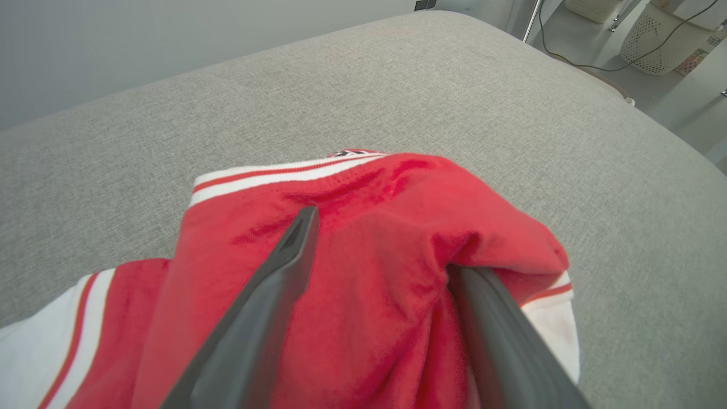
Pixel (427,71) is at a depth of 28 centimeters.
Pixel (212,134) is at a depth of 19 centimeters.
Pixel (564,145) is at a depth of 24 centimeters.
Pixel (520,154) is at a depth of 23 centimeters.
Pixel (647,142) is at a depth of 28 centimeters.
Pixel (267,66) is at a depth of 26 centimeters.
